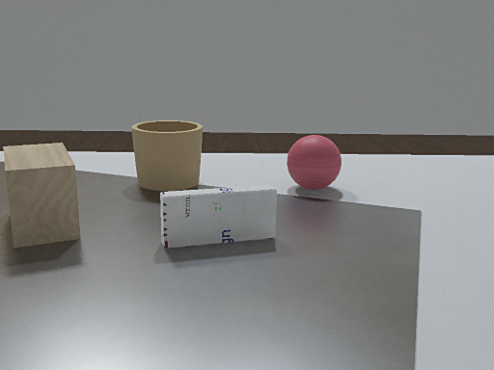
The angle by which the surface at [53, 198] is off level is 90°.
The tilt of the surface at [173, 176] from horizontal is 86°.
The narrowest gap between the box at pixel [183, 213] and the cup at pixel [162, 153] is 9.0 cm.
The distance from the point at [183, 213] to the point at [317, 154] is 12.9 cm.
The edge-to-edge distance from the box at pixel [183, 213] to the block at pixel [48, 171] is 4.5 cm.
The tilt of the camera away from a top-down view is 74°.
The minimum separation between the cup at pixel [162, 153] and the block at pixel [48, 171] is 5.7 cm.
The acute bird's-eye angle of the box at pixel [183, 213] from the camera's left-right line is 17°.
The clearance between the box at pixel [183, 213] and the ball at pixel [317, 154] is 8.0 cm.
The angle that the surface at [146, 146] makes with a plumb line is 3°.
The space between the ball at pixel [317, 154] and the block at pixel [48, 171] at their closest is 15.2 cm.
